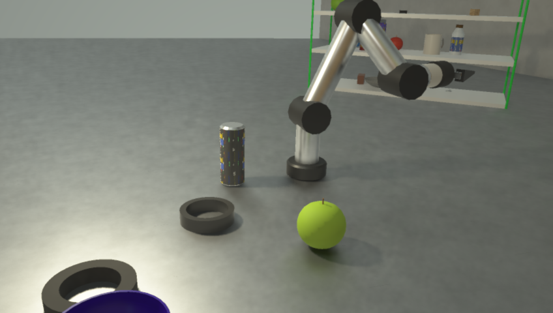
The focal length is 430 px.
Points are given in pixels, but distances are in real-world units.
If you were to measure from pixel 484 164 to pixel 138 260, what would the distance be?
0.893 m

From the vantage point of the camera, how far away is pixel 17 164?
103.2 cm

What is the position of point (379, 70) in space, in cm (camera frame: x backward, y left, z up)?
(-91.4, -21.9, 18.3)

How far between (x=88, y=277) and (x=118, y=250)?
0.287 feet

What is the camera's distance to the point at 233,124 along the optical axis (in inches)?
36.28

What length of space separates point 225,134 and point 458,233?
0.488 metres

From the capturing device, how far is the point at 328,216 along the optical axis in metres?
0.676

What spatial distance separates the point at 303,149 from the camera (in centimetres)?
97.6

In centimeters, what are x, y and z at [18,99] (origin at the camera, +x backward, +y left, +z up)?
(-169.8, 101.6, 22.5)

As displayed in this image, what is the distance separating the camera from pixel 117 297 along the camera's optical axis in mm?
517

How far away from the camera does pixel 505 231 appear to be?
781mm

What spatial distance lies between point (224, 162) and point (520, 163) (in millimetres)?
787

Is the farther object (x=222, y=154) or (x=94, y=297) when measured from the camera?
(x=222, y=154)

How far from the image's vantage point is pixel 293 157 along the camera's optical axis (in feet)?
3.374

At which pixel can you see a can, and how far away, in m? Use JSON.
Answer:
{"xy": [232, 154], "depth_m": 0.911}

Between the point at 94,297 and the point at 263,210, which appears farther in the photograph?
the point at 263,210

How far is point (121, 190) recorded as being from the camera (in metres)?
0.909

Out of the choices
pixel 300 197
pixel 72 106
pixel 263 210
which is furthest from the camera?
pixel 72 106
